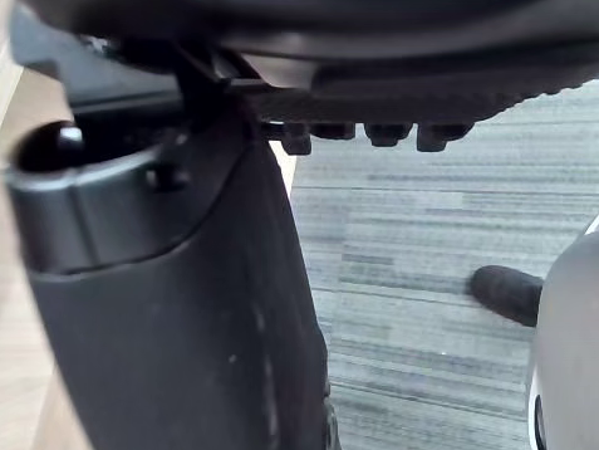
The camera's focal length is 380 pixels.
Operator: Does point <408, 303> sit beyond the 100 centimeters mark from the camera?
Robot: no
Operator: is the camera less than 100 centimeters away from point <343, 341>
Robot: yes
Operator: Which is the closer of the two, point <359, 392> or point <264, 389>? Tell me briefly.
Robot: Comparing point <359, 392> with point <264, 389>, the nearer to the camera is point <264, 389>.
